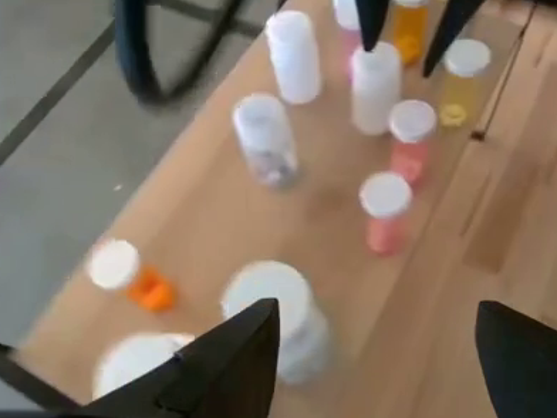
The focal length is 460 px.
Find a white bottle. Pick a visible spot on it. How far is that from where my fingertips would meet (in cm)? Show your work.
Where the fingertips would meet: pixel (388, 323), depth ≈ 11.0 cm
White bottle: pixel (290, 27), depth ≈ 30.8 cm
Ahead = object depth - fingertip depth = 30.8 - 11.0 = 19.8 cm
Right of the fingertips ≈ -4.7 cm
Down from the fingertips ≈ -16.4 cm
Straight-line distance = sqrt(ahead^2 + right^2 + down^2) = sqrt(19.8^2 + (-4.7)^2 + (-16.4)^2) = 26.1 cm
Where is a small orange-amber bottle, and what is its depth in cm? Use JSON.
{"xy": [120, 273], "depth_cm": 23.8}
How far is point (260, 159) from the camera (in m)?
0.298
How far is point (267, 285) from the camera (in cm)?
20.9
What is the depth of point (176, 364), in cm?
7.2
